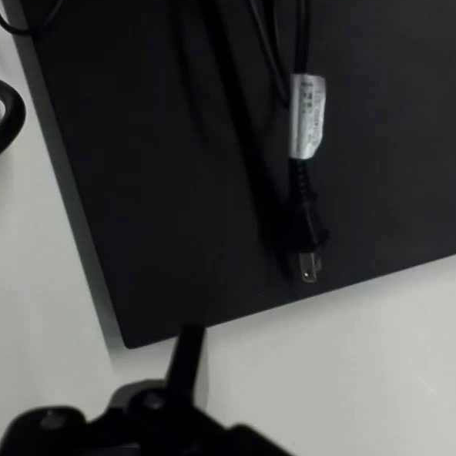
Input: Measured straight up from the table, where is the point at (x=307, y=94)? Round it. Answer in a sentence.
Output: Measured up from the table, the point at (x=307, y=94) is at 6 cm.
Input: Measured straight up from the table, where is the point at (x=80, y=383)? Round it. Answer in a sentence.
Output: Measured up from the table, the point at (x=80, y=383) is at 0 cm.
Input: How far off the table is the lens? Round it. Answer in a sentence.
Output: The lens's height over the table is 30 cm.
